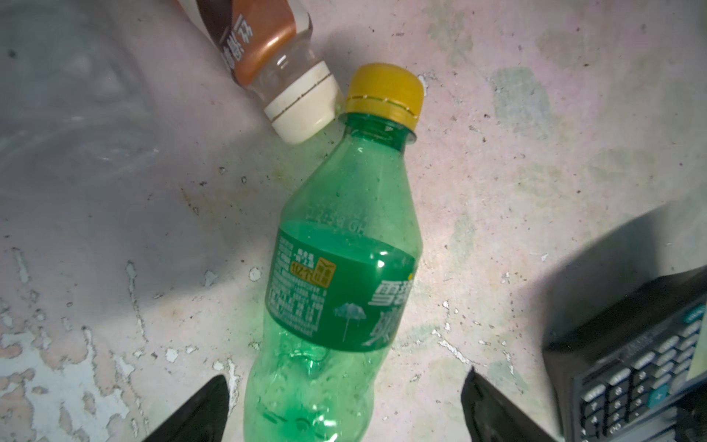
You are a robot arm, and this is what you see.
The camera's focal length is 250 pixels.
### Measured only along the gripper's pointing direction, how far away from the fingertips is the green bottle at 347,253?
That'd be 0.9 centimeters.

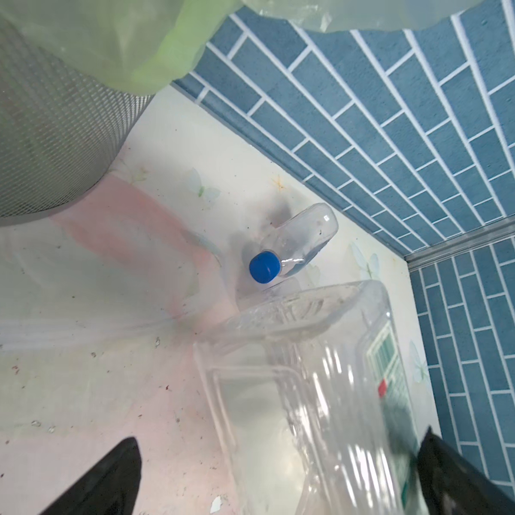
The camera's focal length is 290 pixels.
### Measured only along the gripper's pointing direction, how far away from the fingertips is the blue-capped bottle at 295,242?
That'd be 26.0 centimeters.

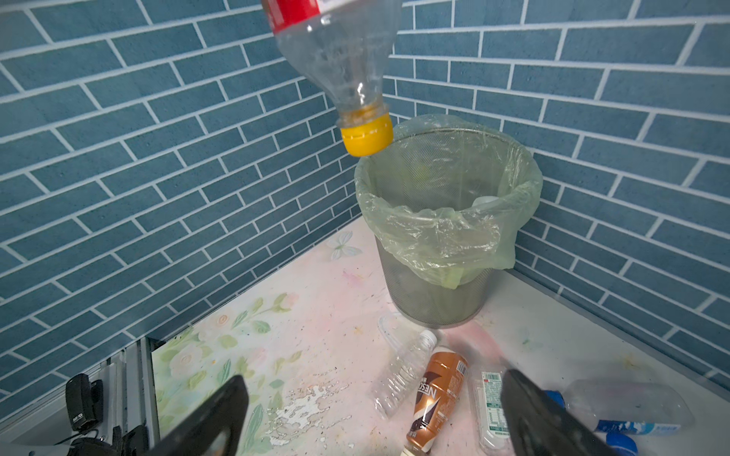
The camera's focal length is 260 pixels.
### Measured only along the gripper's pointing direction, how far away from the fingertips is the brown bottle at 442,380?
That'd be 19.9 centimeters.

